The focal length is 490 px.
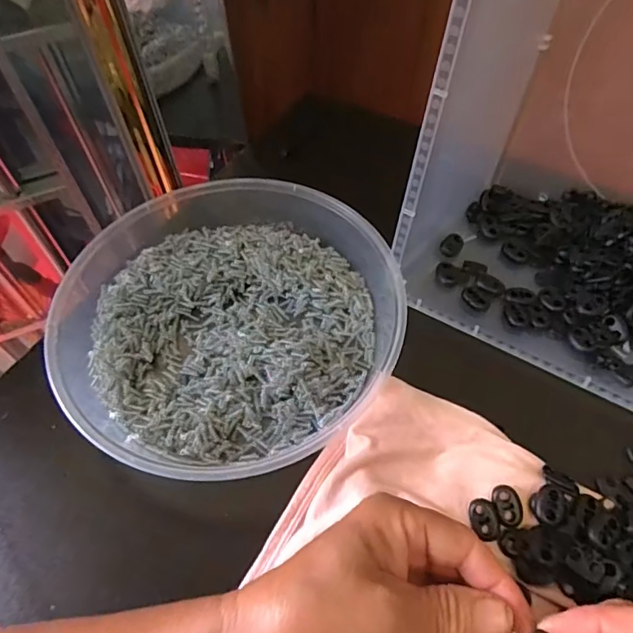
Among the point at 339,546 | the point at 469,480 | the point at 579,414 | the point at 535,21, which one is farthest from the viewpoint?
the point at 579,414

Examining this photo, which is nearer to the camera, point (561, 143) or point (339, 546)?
point (339, 546)

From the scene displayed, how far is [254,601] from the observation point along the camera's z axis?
0.657 ft

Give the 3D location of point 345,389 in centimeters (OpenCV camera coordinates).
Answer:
(1.9, 4.8, 32.0)

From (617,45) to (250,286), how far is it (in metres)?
0.303

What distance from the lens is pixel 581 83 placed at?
1.152 feet

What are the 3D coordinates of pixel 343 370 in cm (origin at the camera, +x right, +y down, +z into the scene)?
(1.8, 3.6, 32.9)

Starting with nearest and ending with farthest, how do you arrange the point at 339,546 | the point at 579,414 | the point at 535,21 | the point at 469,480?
the point at 339,546
the point at 469,480
the point at 535,21
the point at 579,414

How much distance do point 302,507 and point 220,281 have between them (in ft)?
0.561

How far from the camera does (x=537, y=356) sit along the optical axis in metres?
0.332

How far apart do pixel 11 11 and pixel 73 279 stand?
0.195 m

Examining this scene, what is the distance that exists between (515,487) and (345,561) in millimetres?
128

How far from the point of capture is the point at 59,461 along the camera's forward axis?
1.013 feet

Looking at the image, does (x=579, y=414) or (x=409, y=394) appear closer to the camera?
(x=409, y=394)

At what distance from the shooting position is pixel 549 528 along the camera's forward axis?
0.861 ft

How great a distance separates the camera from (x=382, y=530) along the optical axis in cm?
21.3

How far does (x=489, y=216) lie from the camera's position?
1.309 ft

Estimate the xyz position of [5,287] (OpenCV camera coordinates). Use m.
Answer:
(-0.332, -0.031, 0.525)

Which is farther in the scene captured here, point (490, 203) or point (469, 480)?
point (490, 203)

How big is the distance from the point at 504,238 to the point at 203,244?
0.778 ft

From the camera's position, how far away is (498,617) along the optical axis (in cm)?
19.9

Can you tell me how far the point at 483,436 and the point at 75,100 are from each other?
0.413 meters

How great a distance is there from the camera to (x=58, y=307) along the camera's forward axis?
1.068 feet
